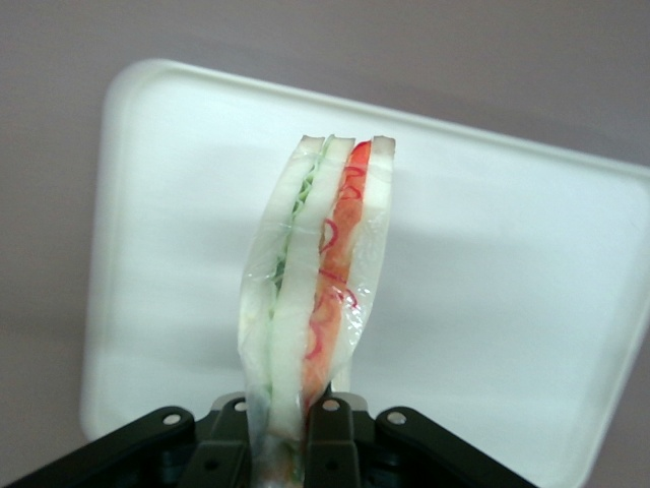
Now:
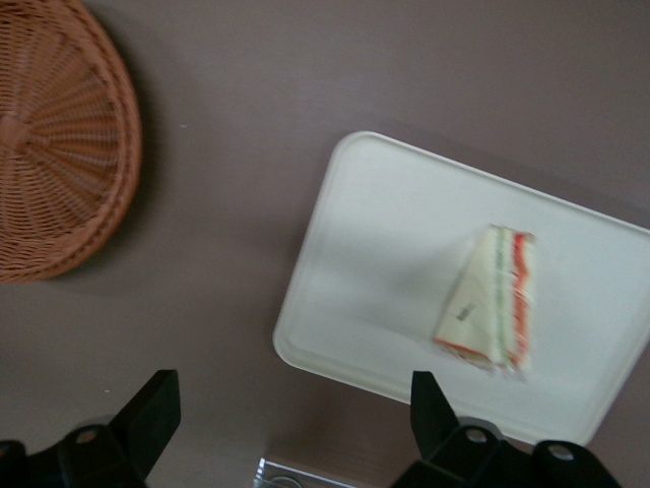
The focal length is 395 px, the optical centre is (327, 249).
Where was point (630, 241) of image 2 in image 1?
[601, 188]
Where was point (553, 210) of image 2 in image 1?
[485, 157]
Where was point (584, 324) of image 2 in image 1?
[555, 320]
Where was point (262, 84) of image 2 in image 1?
out of view
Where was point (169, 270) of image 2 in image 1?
out of view
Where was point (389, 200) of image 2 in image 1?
[229, 176]
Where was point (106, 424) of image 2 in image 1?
on the gripper
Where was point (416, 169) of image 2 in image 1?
[263, 118]
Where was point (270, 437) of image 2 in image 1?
out of view
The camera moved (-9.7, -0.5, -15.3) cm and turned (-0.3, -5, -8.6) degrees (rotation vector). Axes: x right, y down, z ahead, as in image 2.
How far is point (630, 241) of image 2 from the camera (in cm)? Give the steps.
In image 1: (601, 188)
Lens distortion: small
Without the rotation = (601, 188) rotated by (0.3, 5, 8.6) degrees = (662, 229)
Disparity in x = 662 - 630 = 32 px
Pixels from centre = 662 - 327 = 335 px
Depth = (focal length * move right - pixels from centre * move ahead) / disparity = (395 * (-9.7) - 335 * (-15.3)) / 32 = (-3831.5 - (-5125.5)) / 32 = 1294 / 32 = 40.4 cm
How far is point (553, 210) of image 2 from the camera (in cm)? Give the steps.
In image 1: (485, 157)
Lens distortion: small
Without the rotation = (485, 157) rotated by (0.3, 5, 8.6) degrees = (540, 179)
Disparity in y = 179 - 210 = -31 px
Pixels from centre = 179 - 249 = -70 px
Depth = (focal length * move down - pixels from centre * move ahead) / disparity = (395 * (-0.5) - (-70) * (-15.3)) / (-31) = (-197.5 - 1071) / (-31) = -1268.5 / (-31) = 40.9 cm
